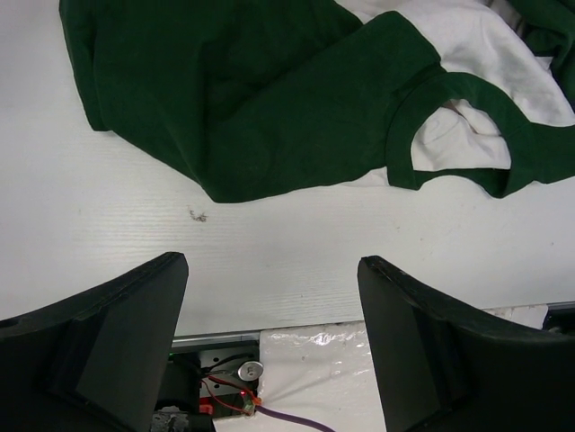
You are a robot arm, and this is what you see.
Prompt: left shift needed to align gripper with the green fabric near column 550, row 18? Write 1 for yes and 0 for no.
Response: 0

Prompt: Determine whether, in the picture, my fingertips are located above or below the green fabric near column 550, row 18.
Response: below

